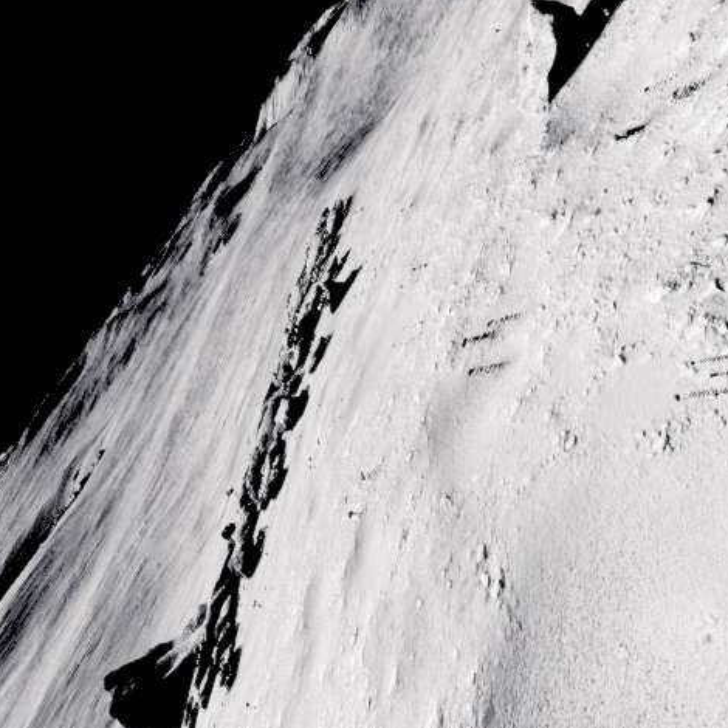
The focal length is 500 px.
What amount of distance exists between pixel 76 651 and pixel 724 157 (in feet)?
112

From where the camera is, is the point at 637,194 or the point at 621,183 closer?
the point at 637,194

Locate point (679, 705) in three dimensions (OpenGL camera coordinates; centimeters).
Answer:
(78, -85, -129)

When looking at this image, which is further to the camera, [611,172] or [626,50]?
[626,50]

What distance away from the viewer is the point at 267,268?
41032 mm

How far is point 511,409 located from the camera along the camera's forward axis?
260 centimetres

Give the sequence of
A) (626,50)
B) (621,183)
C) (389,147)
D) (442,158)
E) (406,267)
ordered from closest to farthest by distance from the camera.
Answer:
(621,183) → (626,50) → (406,267) → (442,158) → (389,147)

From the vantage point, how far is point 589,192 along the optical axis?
2.89 meters

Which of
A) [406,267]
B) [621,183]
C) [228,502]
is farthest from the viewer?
[228,502]

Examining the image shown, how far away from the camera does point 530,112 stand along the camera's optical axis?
426cm

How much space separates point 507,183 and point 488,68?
3.61 m

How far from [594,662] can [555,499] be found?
1.98 feet

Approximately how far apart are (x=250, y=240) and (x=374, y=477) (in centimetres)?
7802

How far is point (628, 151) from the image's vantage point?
8.92 feet

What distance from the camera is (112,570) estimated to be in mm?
31245

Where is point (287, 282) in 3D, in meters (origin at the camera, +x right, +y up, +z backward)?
(-4.84, 4.98, -30.37)

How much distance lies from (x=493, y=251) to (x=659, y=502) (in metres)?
2.51

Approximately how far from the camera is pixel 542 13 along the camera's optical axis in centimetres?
394

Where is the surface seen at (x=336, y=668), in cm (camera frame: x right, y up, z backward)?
(-19, -202, -322)

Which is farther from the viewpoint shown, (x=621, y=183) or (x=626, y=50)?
(x=626, y=50)

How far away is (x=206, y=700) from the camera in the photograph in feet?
27.4

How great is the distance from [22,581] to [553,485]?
260 feet

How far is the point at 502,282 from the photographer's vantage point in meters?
3.40
